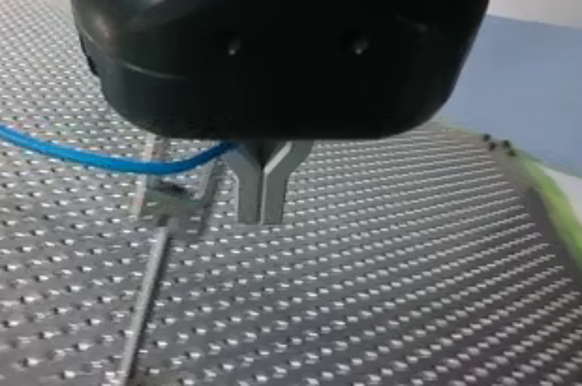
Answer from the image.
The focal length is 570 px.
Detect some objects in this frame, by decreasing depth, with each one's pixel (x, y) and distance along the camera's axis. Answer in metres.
- thin metal rod: [158, 259], 0.263 m
- gray metal bracket: [186, 212], 0.241 m

